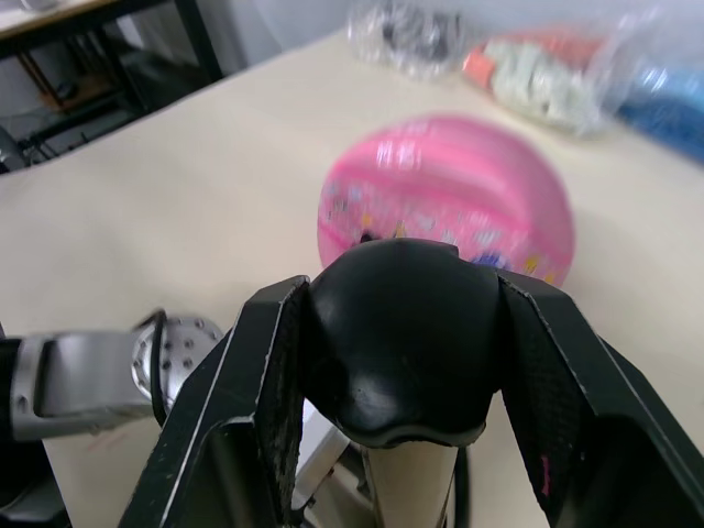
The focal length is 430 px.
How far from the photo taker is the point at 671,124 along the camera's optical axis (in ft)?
1.567

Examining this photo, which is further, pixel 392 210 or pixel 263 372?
pixel 392 210

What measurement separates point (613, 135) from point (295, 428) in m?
0.581

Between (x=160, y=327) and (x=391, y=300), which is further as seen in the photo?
(x=160, y=327)

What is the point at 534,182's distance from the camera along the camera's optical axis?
27.2 cm

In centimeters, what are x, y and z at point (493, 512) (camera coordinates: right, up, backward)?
(8.5, -15.2, -25.8)

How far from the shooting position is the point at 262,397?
0.198ft

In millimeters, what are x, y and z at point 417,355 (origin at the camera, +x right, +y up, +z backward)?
(11, -16, -74)

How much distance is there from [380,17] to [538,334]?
76.4cm

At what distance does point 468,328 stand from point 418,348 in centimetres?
1.0

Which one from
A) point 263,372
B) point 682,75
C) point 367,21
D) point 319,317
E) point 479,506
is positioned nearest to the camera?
point 263,372

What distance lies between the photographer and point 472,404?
0.073 metres

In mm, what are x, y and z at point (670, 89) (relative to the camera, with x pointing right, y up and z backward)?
(358, 195, -479)

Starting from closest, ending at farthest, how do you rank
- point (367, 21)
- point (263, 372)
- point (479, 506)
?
1. point (263, 372)
2. point (479, 506)
3. point (367, 21)

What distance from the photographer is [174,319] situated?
0.270 metres

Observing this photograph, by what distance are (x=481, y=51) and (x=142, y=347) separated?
0.588 m

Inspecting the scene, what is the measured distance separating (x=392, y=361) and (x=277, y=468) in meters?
0.025

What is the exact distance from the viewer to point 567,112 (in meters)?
0.507

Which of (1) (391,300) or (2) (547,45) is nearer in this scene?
(1) (391,300)

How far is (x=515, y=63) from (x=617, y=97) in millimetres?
132

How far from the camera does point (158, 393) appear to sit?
0.244m

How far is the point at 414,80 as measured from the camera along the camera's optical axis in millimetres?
680

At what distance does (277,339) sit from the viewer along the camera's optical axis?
70 mm
